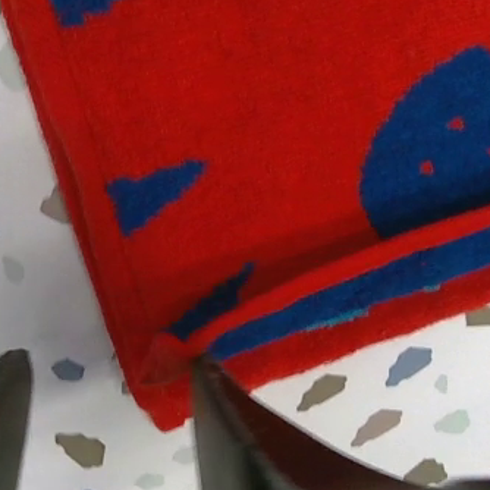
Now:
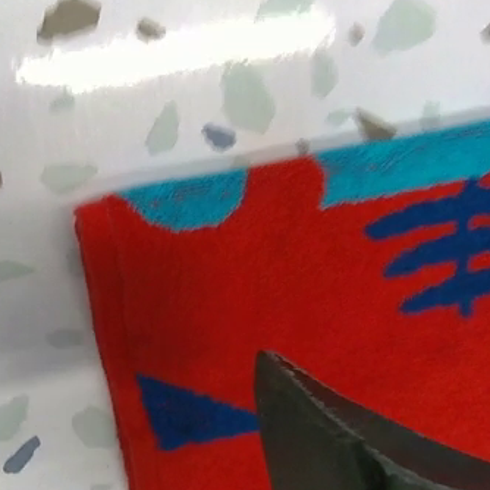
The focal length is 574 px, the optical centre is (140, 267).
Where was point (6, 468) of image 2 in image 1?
out of view
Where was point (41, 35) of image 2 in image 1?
out of view
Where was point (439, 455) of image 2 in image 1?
on the gripper
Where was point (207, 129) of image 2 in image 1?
out of view
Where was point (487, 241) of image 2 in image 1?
out of view
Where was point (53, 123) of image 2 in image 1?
out of view
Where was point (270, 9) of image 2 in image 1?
out of view
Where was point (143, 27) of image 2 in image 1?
out of view
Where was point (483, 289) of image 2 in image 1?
out of view
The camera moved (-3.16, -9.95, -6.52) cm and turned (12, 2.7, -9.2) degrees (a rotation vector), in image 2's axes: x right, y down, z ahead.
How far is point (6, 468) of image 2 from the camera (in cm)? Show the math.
Match in image 1: out of view, so can't triangulate
Estimated depth: about 19.3 cm
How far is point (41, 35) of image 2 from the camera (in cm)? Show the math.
Match in image 1: out of view, so can't triangulate
Estimated depth: about 16.3 cm
